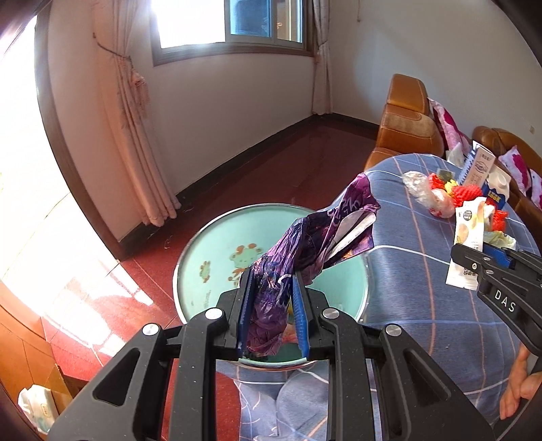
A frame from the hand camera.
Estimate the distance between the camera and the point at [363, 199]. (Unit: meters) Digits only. 0.122
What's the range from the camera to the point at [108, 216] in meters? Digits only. 0.788
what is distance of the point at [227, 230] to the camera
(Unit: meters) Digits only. 0.295
